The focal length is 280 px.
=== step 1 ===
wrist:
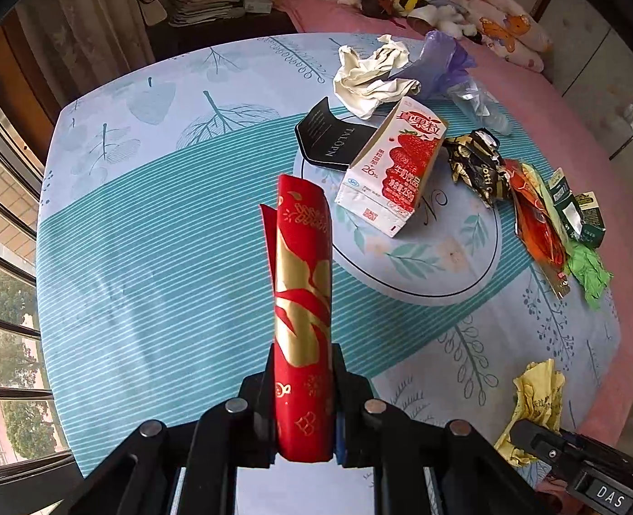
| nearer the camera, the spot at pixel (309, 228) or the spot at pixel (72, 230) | the spot at pixel (309, 228) |
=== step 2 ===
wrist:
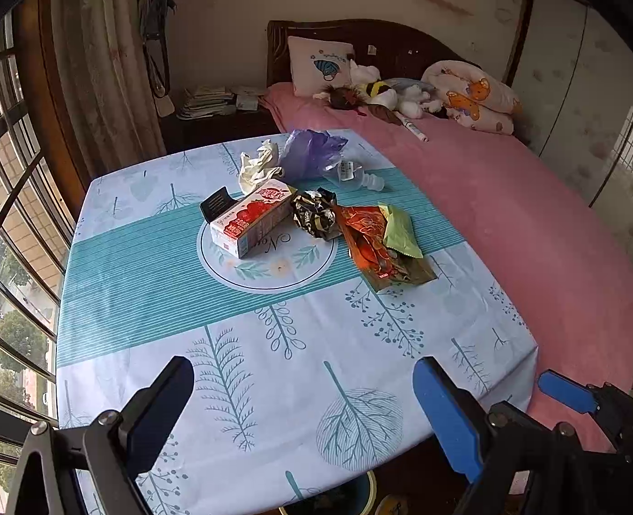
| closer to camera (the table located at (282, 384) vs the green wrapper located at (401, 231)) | the table |
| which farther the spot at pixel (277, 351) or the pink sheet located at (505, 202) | the pink sheet located at (505, 202) |
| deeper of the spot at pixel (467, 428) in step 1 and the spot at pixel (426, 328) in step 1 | the spot at pixel (426, 328) in step 1 |
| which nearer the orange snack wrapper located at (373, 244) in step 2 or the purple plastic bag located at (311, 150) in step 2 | the orange snack wrapper |
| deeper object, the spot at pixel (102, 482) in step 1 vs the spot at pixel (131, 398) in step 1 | the spot at pixel (131, 398) in step 1 |
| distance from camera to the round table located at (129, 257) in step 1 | 0.17 m |
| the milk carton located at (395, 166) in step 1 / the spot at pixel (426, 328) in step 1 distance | 0.11 m |
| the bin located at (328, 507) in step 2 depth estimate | 0.56 m |
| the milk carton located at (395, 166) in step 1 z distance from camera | 0.18 m |
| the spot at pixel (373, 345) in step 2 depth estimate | 0.30 m |
